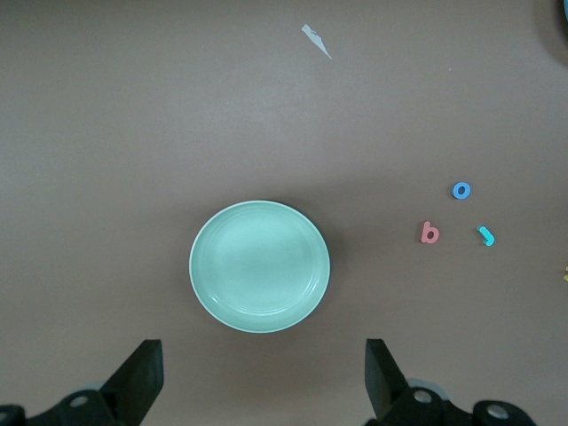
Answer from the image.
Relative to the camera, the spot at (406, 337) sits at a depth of 54.1 cm.
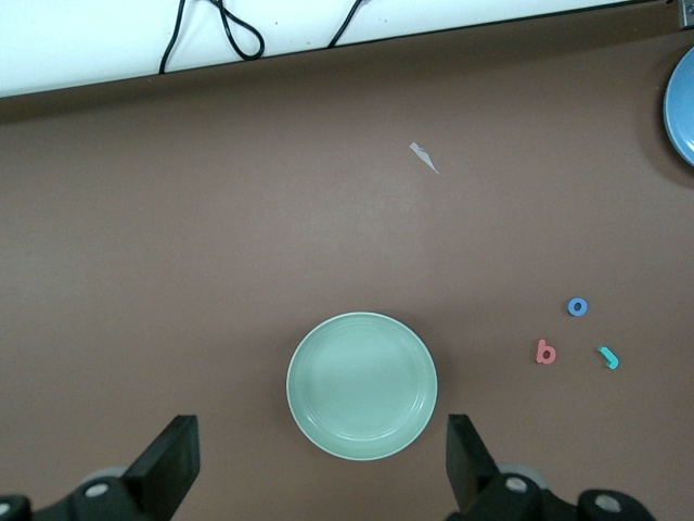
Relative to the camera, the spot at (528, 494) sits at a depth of 10.0 cm.
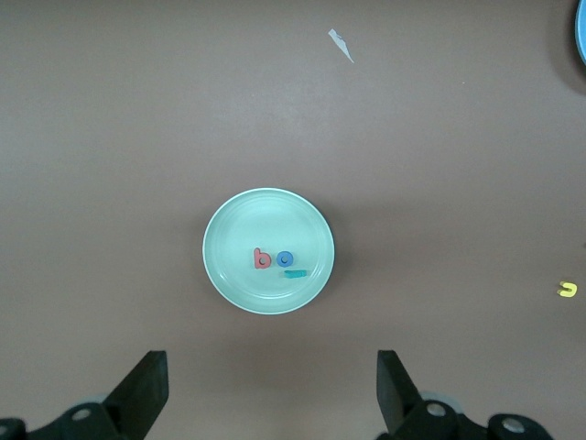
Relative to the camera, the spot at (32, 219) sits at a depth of 55.3 cm.
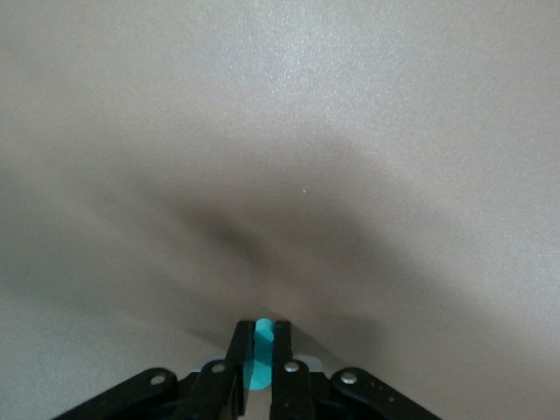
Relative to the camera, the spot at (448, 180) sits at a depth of 14.0 cm.
